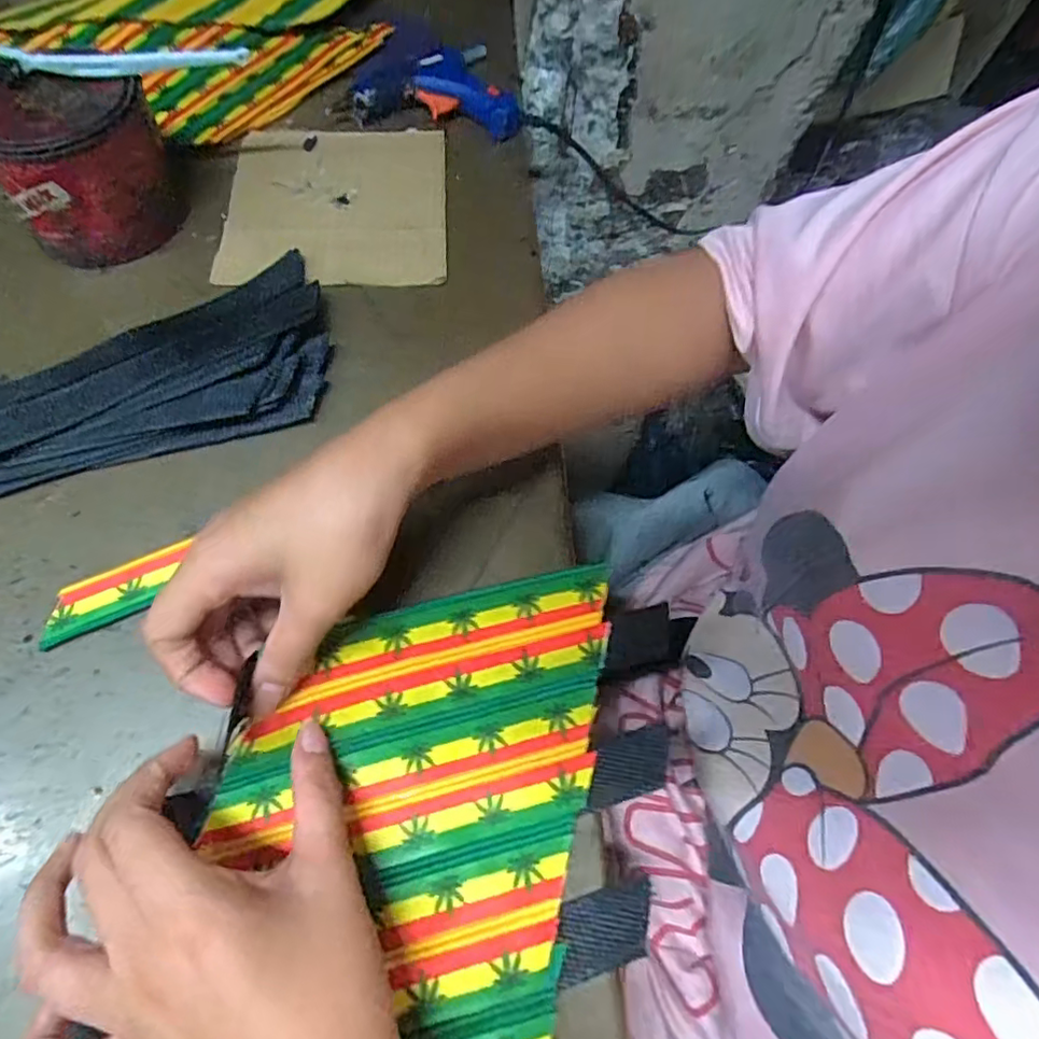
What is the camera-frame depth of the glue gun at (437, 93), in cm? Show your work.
Edge pixels: (351, 89), (523, 112)
True size across the view ≈ 13.6 cm
Size in the image = √((523 - 351)² + (112 - 89)²) = 174 px
Focal length ≈ 620 px
Distance = focal length × true size / size in the image = 620 × 13.6 / 174 = 48.5 cm
